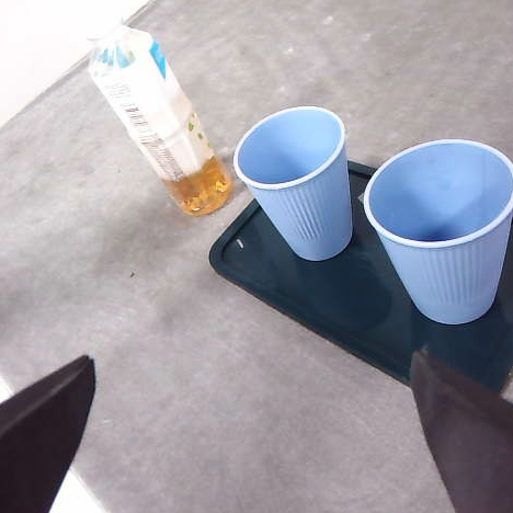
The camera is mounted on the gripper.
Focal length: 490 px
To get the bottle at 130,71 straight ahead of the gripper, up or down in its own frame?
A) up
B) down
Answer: A)
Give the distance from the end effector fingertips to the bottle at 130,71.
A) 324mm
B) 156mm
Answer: A)
